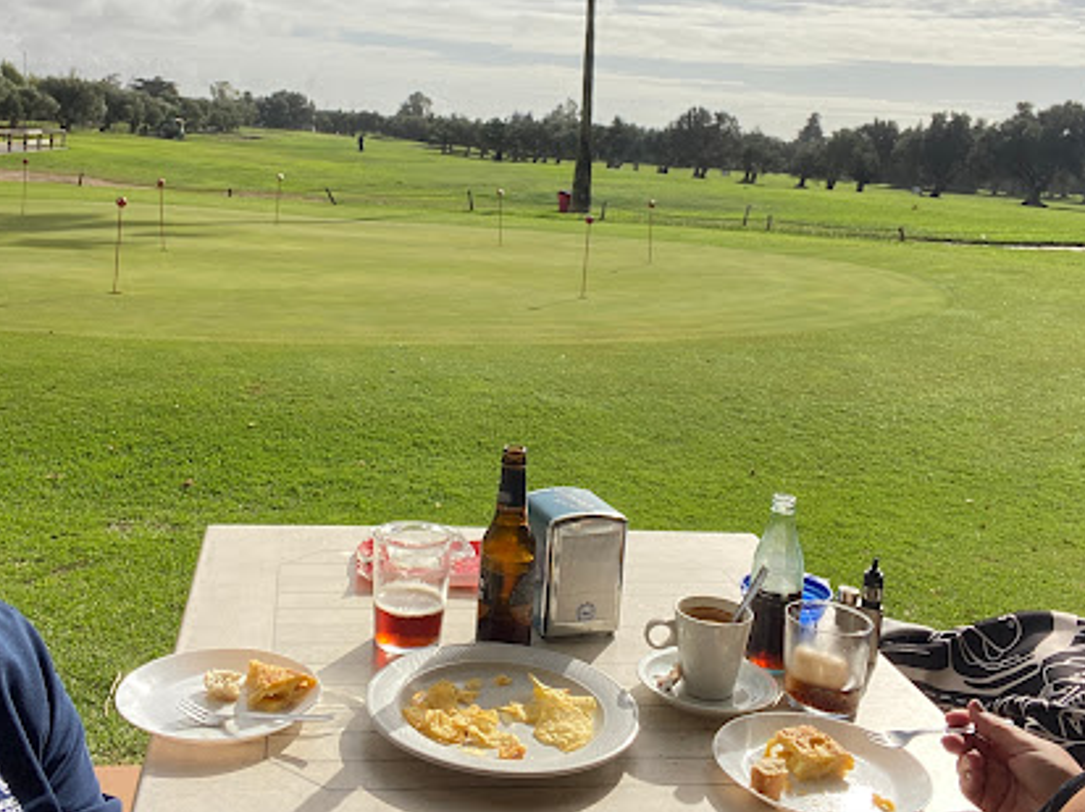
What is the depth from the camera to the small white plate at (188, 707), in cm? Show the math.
Edge pixels: (114, 697), (318, 697)
Physical span across the view ≈ 30.4 cm
Span in the image = 318 - 114 = 204 px
Focal length ≈ 1120 px
Distance = focal length × physical span / span in the image = 1120 × 30.4 / 204 = 166.9 cm
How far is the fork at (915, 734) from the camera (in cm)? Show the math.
Edge pixels: (872, 740), (976, 732)
Physical span across the view ≈ 16.4 cm
Span in the image = √((976 - 872)² + (740 - 732)²) = 104 px
Distance = focal length × physical span / span in the image = 1120 × 16.4 / 104 = 176.6 cm
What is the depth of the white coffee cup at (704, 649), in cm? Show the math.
Edge pixels: (643, 632), (750, 632)
Physical span across the view ≈ 16.9 cm
Span in the image = 750 - 643 = 107 px
Distance = focal length × physical span / span in the image = 1120 × 16.9 / 107 = 176.9 cm
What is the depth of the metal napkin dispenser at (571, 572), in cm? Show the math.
Edge pixels: (572, 486), (582, 637)
Physical span across the view ≈ 25.9 cm
Span in the image = √((582 - 572)² + (637 - 486)²) = 151 px
Distance = focal length × physical span / span in the image = 1120 × 25.9 / 151 = 192.1 cm
